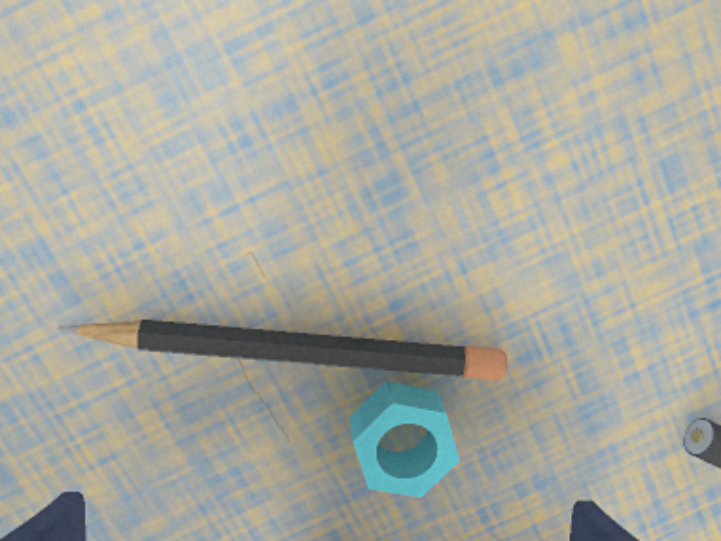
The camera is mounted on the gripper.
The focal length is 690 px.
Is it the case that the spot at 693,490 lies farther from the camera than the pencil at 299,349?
yes
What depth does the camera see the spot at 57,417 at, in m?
0.235 metres
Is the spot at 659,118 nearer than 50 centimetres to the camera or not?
yes
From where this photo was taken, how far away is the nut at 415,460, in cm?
24.3 centimetres
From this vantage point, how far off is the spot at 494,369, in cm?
23.3 centimetres
